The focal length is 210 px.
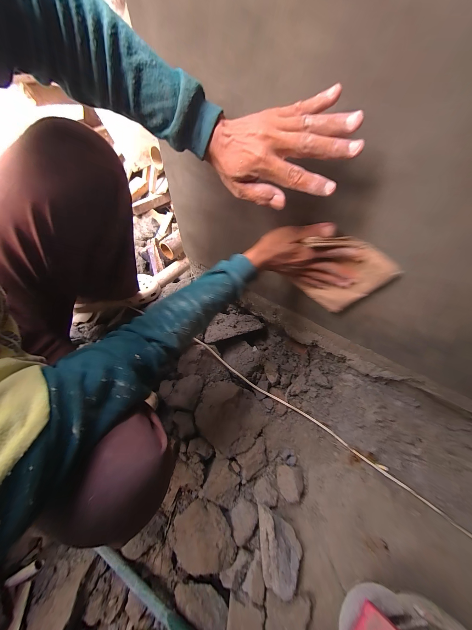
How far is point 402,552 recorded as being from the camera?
46.2cm

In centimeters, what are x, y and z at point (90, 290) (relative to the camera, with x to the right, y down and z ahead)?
(-40.4, -6.9, 57.9)

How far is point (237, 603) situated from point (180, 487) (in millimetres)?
231

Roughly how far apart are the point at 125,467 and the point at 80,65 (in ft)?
1.356

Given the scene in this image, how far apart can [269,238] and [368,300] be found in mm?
222

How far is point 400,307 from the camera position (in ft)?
1.204

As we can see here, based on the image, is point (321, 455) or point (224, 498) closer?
point (224, 498)

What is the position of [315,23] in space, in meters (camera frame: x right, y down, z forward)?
(0.081, -0.296, 0.211)

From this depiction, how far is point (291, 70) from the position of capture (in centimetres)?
24.6

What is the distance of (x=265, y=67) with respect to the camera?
0.255 metres

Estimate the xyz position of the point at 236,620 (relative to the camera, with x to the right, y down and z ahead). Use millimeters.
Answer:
(0, 586, 399)

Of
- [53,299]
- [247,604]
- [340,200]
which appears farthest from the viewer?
[53,299]

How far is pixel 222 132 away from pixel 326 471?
75.0 cm

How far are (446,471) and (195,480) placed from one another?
63.1 centimetres

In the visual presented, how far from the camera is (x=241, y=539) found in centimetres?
45.8

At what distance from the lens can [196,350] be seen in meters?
0.622

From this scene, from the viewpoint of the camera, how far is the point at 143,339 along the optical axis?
0.305 m

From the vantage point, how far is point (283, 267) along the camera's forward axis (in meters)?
0.372

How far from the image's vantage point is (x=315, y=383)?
648 millimetres

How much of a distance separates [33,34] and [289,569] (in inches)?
33.49

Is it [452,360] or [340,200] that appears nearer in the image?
[340,200]

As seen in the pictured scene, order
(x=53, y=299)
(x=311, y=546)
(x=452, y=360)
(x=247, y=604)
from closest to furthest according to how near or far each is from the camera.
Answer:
(x=452, y=360) < (x=247, y=604) < (x=311, y=546) < (x=53, y=299)

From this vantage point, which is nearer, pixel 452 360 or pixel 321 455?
pixel 452 360
